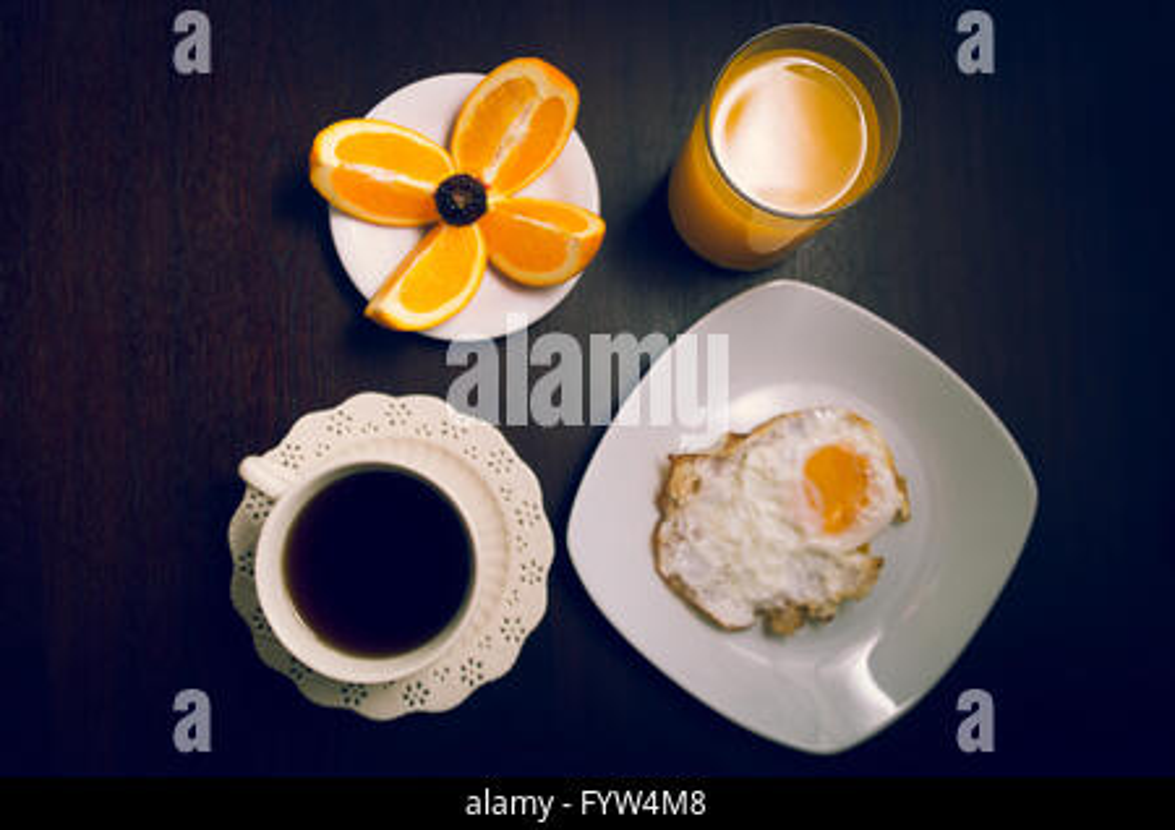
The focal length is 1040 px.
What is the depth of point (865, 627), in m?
0.505
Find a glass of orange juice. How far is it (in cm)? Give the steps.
Position in the image: (784, 144)
Endpoints: (695, 251), (865, 48)
Size in pixels = √((865 − 695)² + (251 − 48)²) = 265 px
Physical size ≈ 12.1 cm
Distance from the camera = focal length × physical size / size in pixels = 1040 × 12.1 / 265 = 47.5 cm
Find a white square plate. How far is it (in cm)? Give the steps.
Position in the image: (917, 554)
Endpoints: (724, 711), (912, 340)
Size in pixels = √((912 − 724)² + (711 − 340)²) = 416 px
Physical size ≈ 20.1 cm
Distance from the camera = focal length × physical size / size in pixels = 1040 × 20.1 / 416 = 50.2 cm
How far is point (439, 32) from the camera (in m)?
0.513
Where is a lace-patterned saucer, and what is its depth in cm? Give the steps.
Position in the image: (494, 601)
Endpoints: (379, 395), (450, 708)
Size in pixels = √((450 − 379)² + (708 − 395)²) = 321 px
Physical size ≈ 14.9 cm
Distance from the camera = focal length × physical size / size in pixels = 1040 × 14.9 / 321 = 48.3 cm
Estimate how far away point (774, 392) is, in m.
0.511
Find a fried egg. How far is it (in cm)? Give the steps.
Position in the image: (779, 520)
Endpoints: (667, 580), (891, 460)
Size in pixels = √((891 − 667)² + (580 − 460)²) = 254 px
Physical size ≈ 12.0 cm
Distance from the camera = focal length × physical size / size in pixels = 1040 × 12.0 / 254 = 49.1 cm
